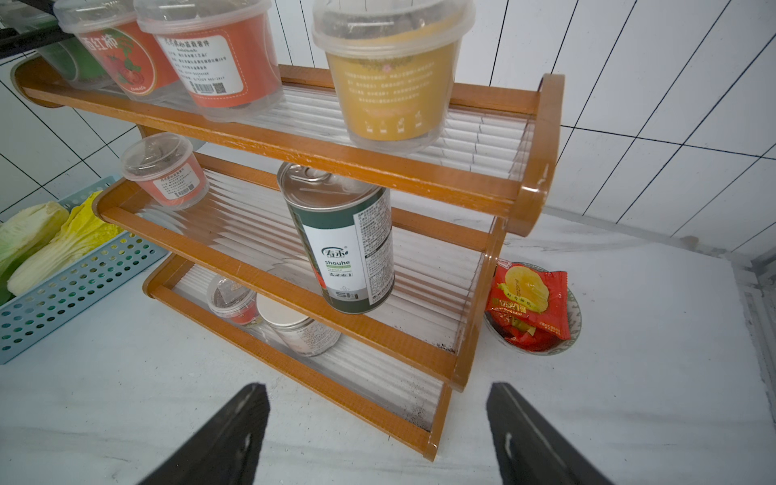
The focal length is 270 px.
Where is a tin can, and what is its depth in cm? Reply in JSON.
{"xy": [340, 209], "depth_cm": 16.6}
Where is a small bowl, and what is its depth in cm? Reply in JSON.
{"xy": [572, 305], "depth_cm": 34.2}
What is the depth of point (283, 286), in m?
0.274
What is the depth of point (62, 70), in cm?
24.1
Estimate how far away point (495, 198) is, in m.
0.128
